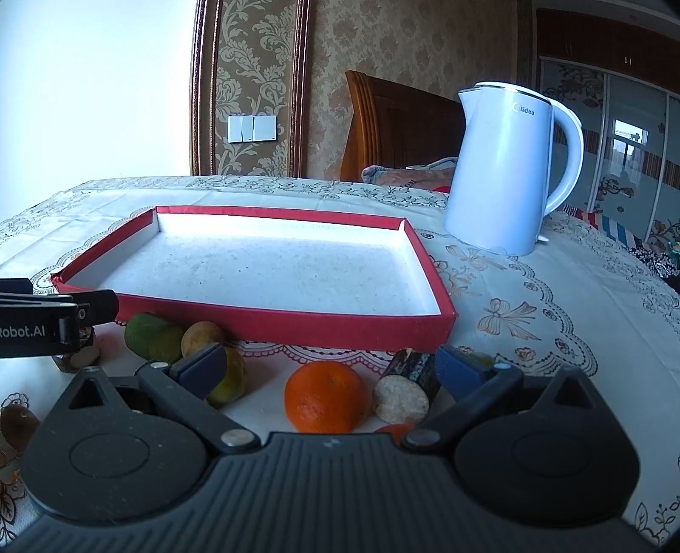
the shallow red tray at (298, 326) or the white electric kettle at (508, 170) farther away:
white electric kettle
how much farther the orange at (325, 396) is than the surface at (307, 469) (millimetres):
92
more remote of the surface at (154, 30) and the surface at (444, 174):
surface at (444, 174)
